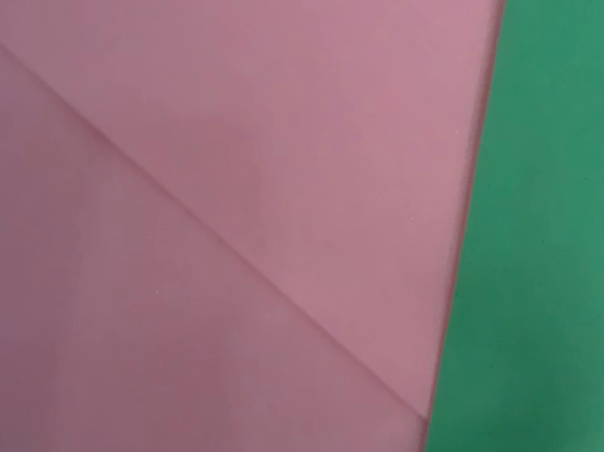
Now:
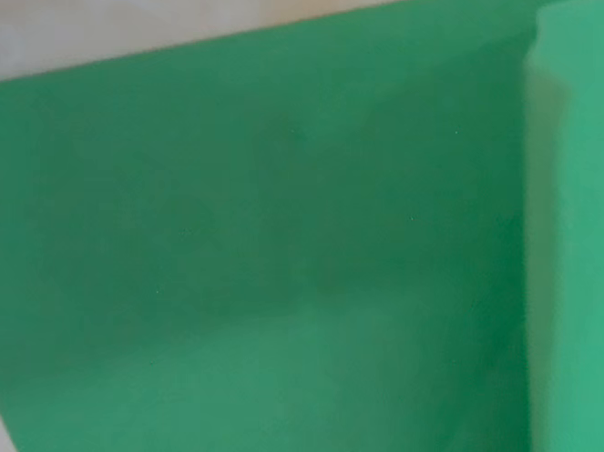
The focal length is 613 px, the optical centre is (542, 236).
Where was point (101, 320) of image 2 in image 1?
out of view
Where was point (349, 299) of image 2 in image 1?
out of view
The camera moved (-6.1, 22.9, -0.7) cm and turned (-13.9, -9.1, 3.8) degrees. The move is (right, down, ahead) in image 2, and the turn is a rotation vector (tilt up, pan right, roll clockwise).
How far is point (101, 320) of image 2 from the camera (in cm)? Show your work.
Match in image 1: out of view, so can't triangulate
Estimated depth ≈ 13.0 cm
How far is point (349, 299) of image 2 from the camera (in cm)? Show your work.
Match in image 1: out of view, so can't triangulate
Estimated depth ≈ 14.4 cm
